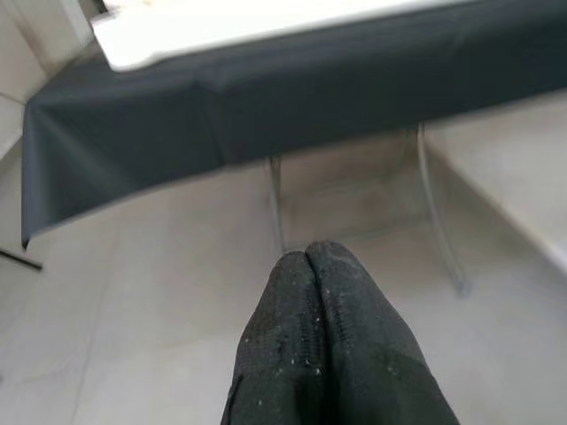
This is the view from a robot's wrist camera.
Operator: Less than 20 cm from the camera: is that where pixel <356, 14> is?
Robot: no
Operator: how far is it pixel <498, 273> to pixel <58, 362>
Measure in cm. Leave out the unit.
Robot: 115.1
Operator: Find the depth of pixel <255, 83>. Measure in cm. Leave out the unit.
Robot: 33.2
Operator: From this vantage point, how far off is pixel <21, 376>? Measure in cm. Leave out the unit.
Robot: 91.8
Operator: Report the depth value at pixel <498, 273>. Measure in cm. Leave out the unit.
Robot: 92.2
